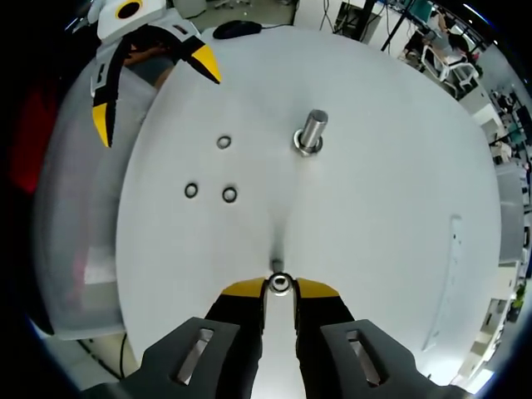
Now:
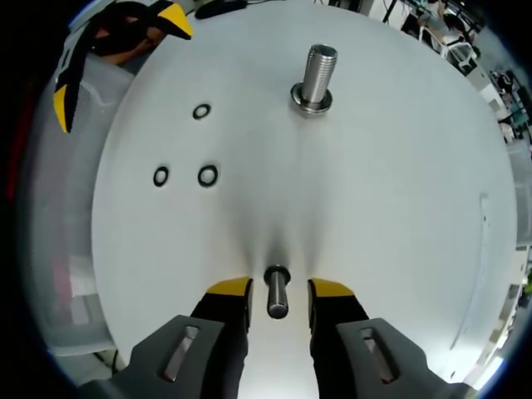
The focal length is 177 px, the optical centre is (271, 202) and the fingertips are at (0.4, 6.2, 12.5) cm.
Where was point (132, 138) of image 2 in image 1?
[161, 153]
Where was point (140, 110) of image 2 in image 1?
[167, 129]
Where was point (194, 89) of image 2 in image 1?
[216, 120]
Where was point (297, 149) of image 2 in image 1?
[295, 181]
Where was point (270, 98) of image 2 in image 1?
[277, 138]
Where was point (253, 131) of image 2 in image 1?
[263, 165]
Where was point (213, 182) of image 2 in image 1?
[233, 200]
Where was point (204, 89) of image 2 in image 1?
[226, 122]
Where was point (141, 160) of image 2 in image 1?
[172, 174]
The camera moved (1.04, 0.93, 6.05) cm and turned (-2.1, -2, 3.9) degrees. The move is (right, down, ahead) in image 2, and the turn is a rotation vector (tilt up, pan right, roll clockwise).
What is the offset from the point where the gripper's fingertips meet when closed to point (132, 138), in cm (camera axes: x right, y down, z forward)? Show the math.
Match in image 1: (161, 153)
Lens distortion: too large to triangulate
Depth by eye ≈ 14.7 cm
Right of the camera ≈ -16.0 cm
Down from the camera ≈ -7.4 cm
From the fingertips = (right, down, depth) − fingertips = (-16.0, -7.4, 14.7) − (0.4, 6.2, 12.5) = (-16.4, -13.6, 2.2) cm
Would closing now pinch that exact spot? no
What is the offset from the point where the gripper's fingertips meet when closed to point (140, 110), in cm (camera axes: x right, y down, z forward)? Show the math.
Match in image 1: (167, 129)
Lens distortion: too large to triangulate
Depth by eye ≈ 15.3 cm
Right of the camera ≈ -16.5 cm
Down from the camera ≈ -11.4 cm
From the fingertips = (right, down, depth) − fingertips = (-16.5, -11.4, 15.3) − (0.4, 6.2, 12.5) = (-16.9, -17.6, 2.8) cm
Would closing now pinch that exact spot? no
